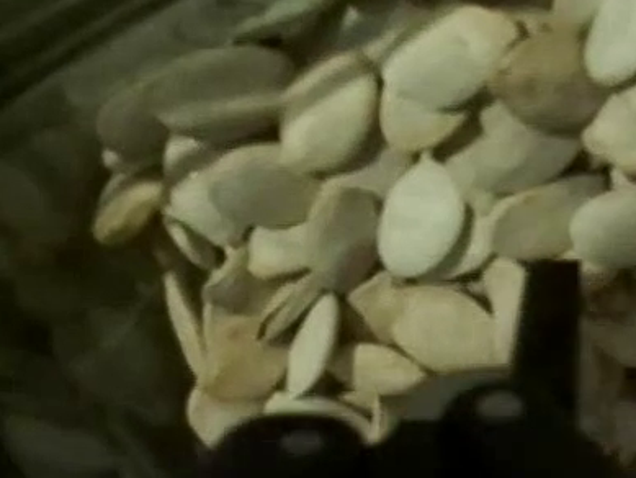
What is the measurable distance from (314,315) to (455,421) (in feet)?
0.220

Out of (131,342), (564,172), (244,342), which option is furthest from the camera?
(131,342)

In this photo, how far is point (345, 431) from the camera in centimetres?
11.9

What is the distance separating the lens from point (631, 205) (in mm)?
165

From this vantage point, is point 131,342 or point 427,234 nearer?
point 427,234

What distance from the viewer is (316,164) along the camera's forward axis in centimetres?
17.4

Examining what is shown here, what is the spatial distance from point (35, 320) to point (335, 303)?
0.201ft

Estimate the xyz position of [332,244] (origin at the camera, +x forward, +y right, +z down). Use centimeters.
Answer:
(17.9, 0.2, 0.1)

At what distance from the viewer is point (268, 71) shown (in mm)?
172

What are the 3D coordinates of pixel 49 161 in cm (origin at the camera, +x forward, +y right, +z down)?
(20.8, -4.2, -1.3)

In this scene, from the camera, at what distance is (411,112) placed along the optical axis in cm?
16.7

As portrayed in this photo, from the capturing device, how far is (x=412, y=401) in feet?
0.618

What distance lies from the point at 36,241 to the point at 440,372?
0.072 m

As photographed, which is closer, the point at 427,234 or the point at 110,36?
the point at 427,234

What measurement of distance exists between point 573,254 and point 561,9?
37mm

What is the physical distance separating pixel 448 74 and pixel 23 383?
104 mm

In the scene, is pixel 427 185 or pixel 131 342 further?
pixel 131 342

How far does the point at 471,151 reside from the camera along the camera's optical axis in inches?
6.60

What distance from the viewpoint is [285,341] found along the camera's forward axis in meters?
0.188

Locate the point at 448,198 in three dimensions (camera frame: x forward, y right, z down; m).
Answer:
(0.172, 0.019, -0.006)

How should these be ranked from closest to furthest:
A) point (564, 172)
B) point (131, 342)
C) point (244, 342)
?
1. point (564, 172)
2. point (244, 342)
3. point (131, 342)

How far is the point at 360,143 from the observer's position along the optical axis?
0.172 m
